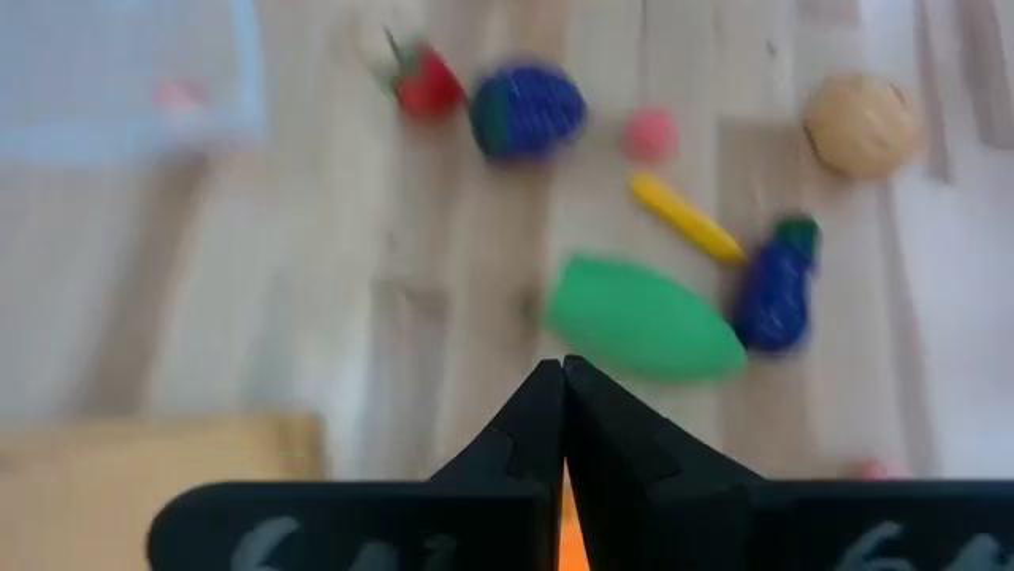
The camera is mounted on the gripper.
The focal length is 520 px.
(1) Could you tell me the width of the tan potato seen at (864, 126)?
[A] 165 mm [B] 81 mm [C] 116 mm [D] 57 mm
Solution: D
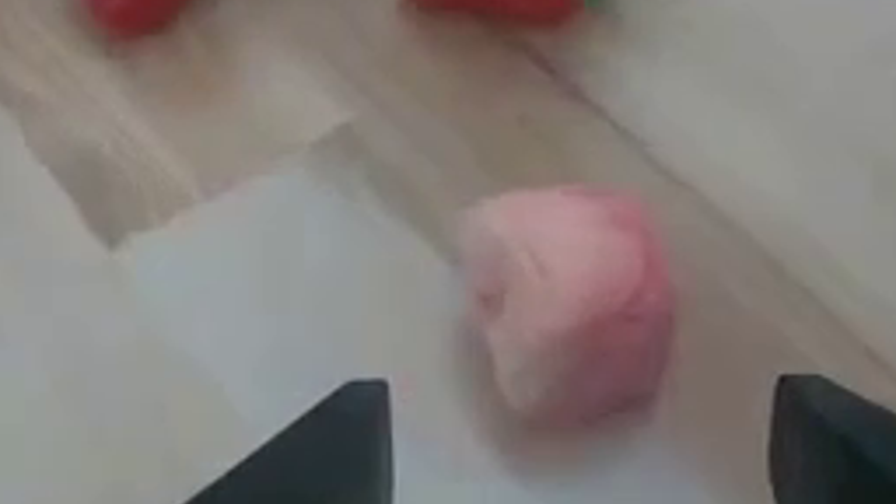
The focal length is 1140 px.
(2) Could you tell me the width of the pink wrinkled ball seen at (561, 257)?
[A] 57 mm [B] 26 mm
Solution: B
